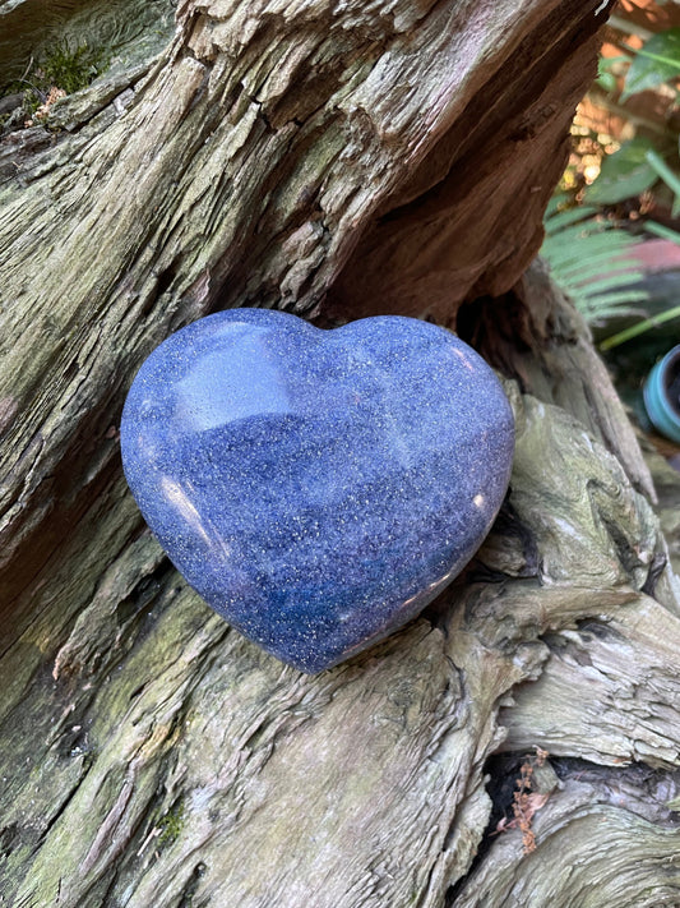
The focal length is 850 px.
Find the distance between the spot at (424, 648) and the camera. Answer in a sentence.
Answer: The depth is 24.5 cm.
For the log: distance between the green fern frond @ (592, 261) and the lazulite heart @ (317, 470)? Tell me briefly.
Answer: Around 29.5 cm, point to point.
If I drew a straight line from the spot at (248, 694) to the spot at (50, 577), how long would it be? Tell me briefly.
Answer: Close to 6.8 cm.
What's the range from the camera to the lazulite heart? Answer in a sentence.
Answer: I'd estimate 22.0 cm.
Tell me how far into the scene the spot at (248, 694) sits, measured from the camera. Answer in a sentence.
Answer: It's roughly 24.4 cm from the lens.
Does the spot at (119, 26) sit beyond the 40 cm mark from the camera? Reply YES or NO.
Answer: NO.
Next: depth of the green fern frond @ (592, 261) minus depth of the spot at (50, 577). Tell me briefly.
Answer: Just about 20.4 cm.
